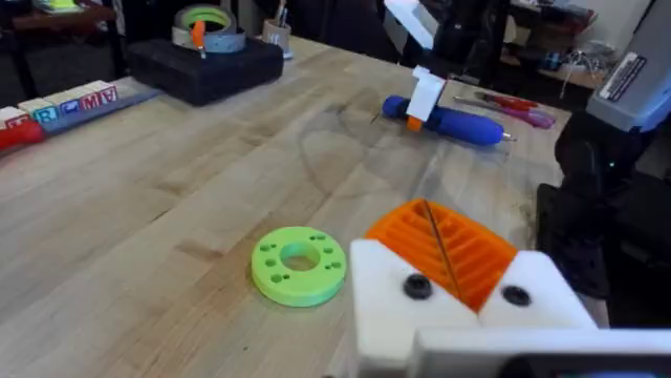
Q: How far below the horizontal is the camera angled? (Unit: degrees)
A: 35 degrees.
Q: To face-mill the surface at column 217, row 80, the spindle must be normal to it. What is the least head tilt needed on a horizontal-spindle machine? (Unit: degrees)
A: 1 degree.
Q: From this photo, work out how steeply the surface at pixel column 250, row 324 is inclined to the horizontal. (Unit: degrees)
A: 0 degrees.
